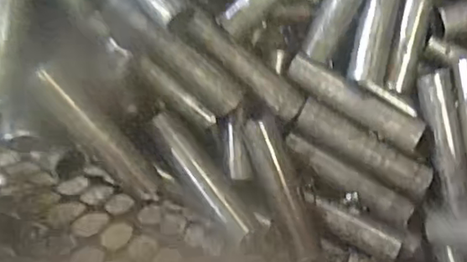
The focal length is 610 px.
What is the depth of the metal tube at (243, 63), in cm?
73.6
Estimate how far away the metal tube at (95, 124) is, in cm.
68.1
